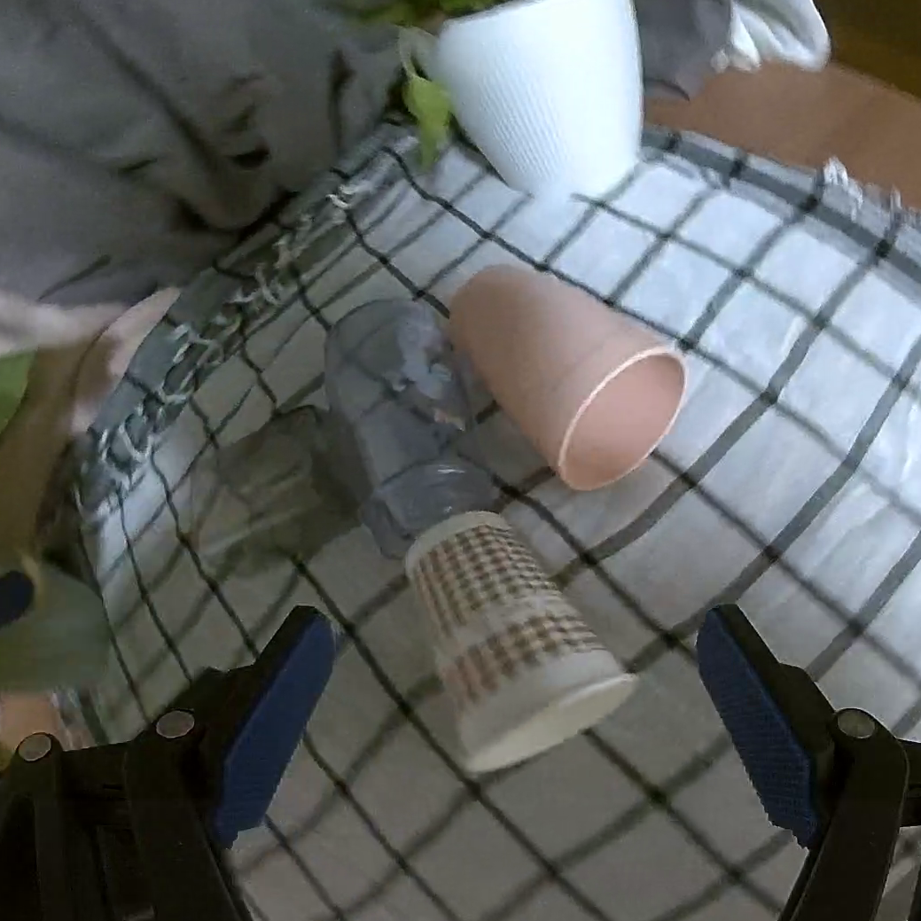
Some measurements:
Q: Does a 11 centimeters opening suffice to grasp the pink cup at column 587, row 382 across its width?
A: yes
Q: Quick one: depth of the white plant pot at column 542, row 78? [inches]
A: approx. 9.6 inches
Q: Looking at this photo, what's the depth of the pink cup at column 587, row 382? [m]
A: approx. 0.203 meters
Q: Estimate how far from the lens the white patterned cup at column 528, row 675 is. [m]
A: approx. 0.176 meters
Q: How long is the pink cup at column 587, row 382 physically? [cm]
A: approx. 11.8 centimeters
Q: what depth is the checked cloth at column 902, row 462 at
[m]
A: approx. 0.214 meters
